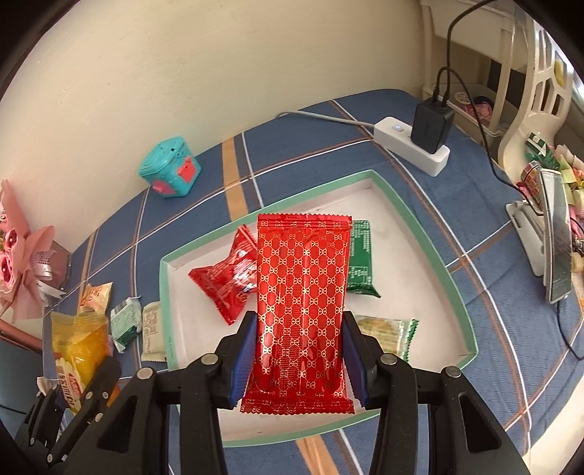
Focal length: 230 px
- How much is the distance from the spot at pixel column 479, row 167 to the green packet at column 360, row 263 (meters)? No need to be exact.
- 0.27 m
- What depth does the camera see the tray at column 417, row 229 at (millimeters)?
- 203 mm
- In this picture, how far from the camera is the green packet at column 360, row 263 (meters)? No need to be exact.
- 0.20 m
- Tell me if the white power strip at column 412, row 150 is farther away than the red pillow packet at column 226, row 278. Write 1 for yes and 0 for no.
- 1
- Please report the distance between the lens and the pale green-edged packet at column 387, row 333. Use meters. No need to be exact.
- 0.17 m
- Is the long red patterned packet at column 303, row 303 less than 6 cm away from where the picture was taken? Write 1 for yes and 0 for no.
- 0
